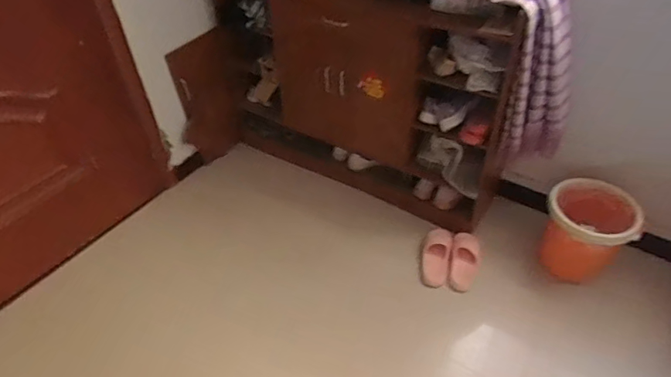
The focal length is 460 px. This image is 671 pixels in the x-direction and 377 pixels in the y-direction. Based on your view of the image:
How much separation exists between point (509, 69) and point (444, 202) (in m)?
0.577

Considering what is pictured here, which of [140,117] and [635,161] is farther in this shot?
[140,117]

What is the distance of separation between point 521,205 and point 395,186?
0.522 metres

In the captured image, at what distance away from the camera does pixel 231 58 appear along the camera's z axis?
1968 mm

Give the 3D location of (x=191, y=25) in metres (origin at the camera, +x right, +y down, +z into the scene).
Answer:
(-0.601, -0.681, 1.924)

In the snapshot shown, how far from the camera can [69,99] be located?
160.8cm

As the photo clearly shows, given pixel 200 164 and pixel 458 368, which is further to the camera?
pixel 200 164

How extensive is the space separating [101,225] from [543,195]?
176.5cm

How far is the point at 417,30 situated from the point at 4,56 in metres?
1.246

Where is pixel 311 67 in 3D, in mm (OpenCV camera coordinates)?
(-91, -469, 1790)

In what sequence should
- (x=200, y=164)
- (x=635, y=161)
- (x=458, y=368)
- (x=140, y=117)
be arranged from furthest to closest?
1. (x=200, y=164)
2. (x=140, y=117)
3. (x=458, y=368)
4. (x=635, y=161)

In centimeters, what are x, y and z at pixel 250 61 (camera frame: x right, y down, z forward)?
(-35.6, -53.5, 194.4)

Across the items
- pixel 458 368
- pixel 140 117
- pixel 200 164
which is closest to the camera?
pixel 458 368

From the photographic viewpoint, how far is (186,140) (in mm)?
2038

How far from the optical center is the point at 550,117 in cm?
141.3

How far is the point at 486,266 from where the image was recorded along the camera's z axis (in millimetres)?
1639

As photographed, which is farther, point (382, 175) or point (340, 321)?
point (382, 175)

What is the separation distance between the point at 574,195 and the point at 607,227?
5.46 inches

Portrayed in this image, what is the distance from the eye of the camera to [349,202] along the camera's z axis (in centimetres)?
196.3

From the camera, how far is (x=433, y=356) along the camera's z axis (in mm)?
1644

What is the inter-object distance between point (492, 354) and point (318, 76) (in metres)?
1.199

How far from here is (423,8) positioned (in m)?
1.354

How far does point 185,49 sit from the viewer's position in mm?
2002
